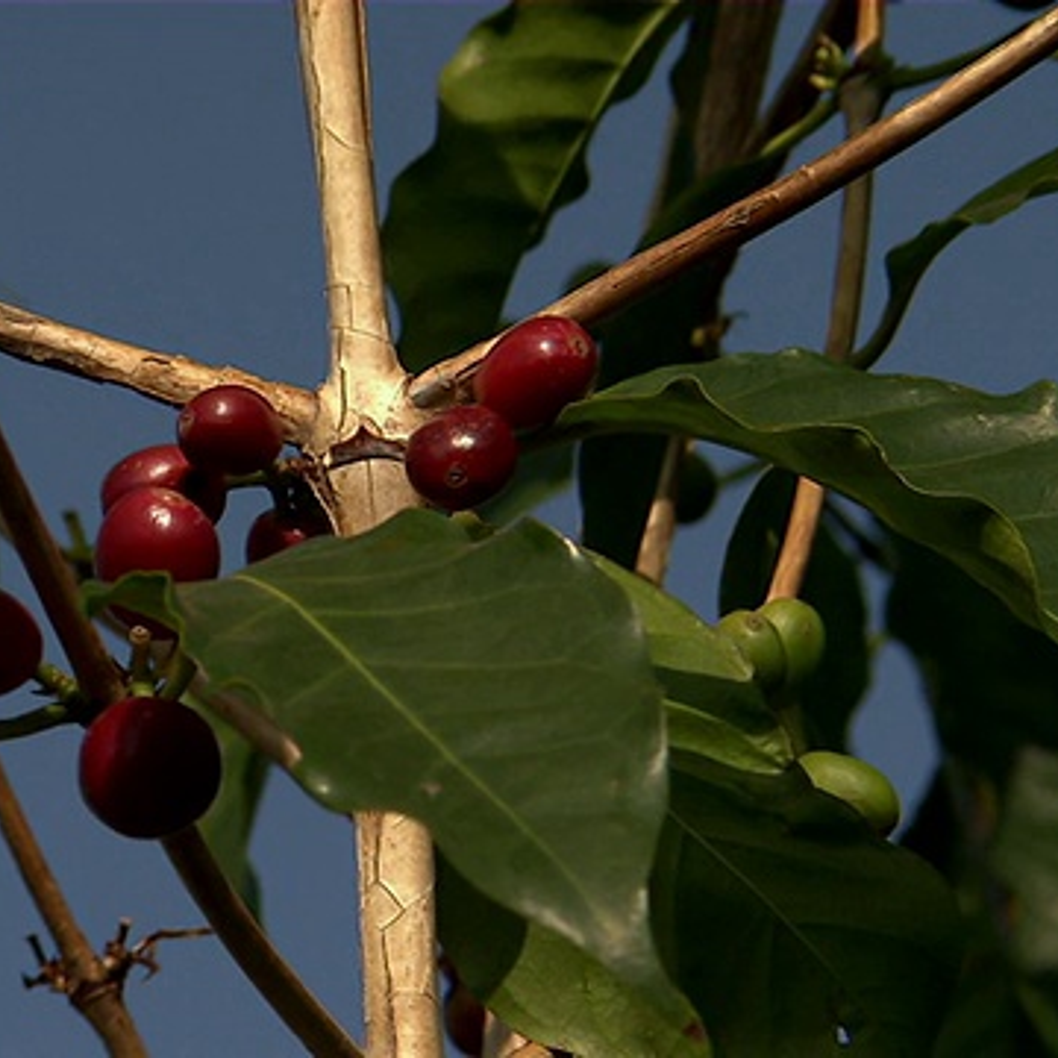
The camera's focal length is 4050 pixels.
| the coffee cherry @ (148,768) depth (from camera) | 15 in |
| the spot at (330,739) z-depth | 14 in |
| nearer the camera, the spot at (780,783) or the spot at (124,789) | the spot at (124,789) |
